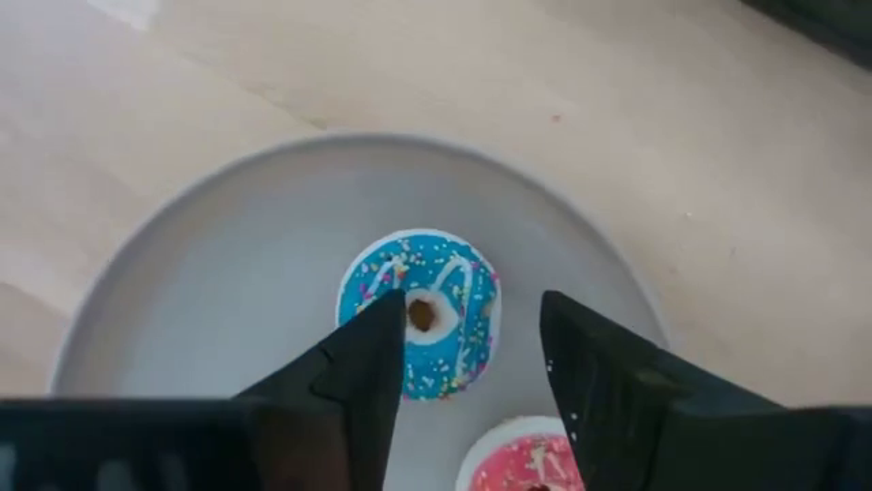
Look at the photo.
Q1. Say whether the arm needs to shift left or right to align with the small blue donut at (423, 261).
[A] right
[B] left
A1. B

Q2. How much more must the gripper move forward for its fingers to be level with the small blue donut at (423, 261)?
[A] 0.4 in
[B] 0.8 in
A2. B

